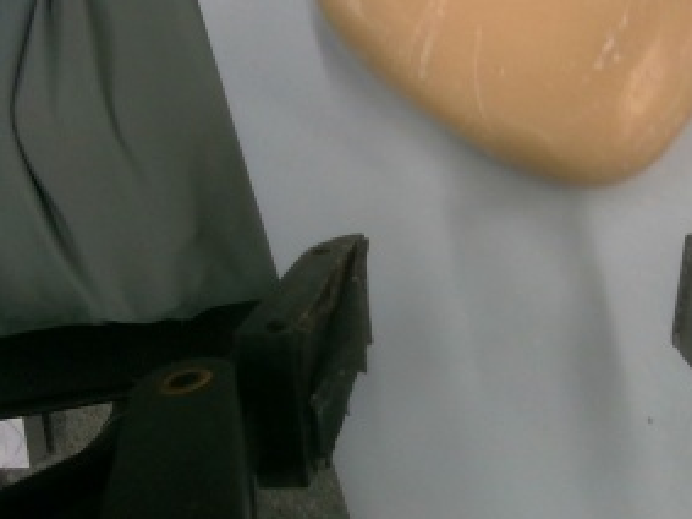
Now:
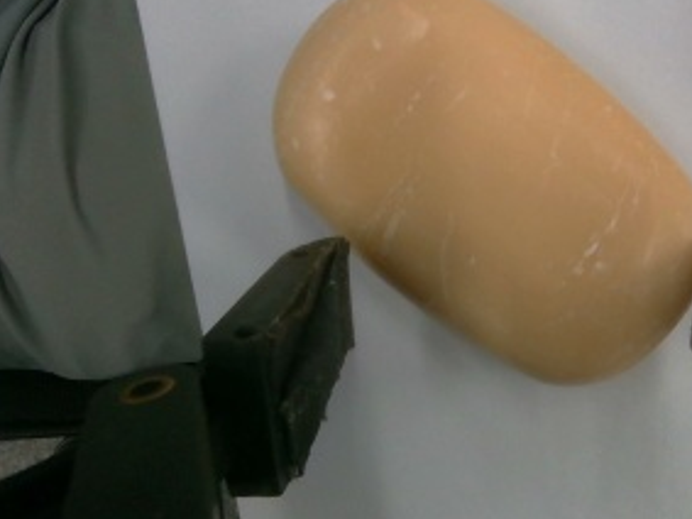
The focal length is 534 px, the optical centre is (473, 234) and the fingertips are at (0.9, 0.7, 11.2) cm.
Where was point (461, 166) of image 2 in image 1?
out of view
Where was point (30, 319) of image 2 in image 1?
[82, 261]
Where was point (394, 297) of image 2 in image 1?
[428, 131]
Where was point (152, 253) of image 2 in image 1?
[190, 165]
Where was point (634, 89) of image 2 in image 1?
out of view
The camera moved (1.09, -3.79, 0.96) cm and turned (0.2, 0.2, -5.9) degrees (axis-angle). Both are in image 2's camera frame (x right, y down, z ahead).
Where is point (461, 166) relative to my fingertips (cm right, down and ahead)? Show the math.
Same point in image 1: out of view, so can't triangulate
Estimated depth ~ 9.7 cm
Right of the camera = (x - centre x) * depth / focal length = (461 - 473) * 9.7 / 534 = -0.2 cm
Down from the camera = (y - centre y) * depth / focal length = (166 - 234) * 9.7 / 534 = -1.2 cm
From the fingertips = (right, down, depth) - fingertips = (-0.2, -1.2, 9.7) - (0.9, 0.7, 11.2) = (-1.1, -1.9, -1.5) cm
If I closed now, would that point be between the fingertips? no
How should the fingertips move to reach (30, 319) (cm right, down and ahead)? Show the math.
Same point in image 1: (82, 261)
Lens distortion: small
With the camera's turn undone = (82, 261) rotated by (-0.2, -0.2, 5.9) degrees = (78, 222)
Parallax in y = 222 - 319 = -97 px
Pixels from centre = 222 - 234 = -12 px
Depth = (focal length * move down - pixels from centre * move ahead) / parallax = (534 * (-3.79) - (-12) * 0.96) / (-97) = (-2023.86 - (-11.52)) / (-97) = -2012.34 / (-97) = 20.7 cm
Right of the camera ~ -17.4 cm
Down from the camera ~ 3.3 cm
From the fingertips = (right, down, depth) - fingertips = (-17.4, 3.3, 20.7) - (0.9, 0.7, 11.2) = (-18.3, 2.6, 9.5) cm
If I closed now, would that point be between the fingertips? no
